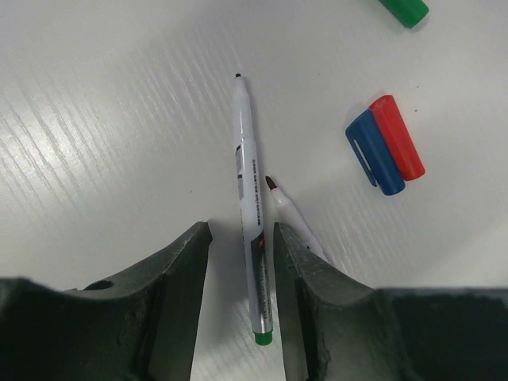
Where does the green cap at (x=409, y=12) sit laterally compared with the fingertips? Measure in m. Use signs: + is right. 0.069
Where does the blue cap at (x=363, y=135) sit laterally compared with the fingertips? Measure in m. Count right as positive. 0.049
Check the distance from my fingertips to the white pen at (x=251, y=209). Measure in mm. 11
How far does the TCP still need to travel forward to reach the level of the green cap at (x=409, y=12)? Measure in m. 0.070
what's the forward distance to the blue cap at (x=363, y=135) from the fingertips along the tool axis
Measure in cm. 3.1
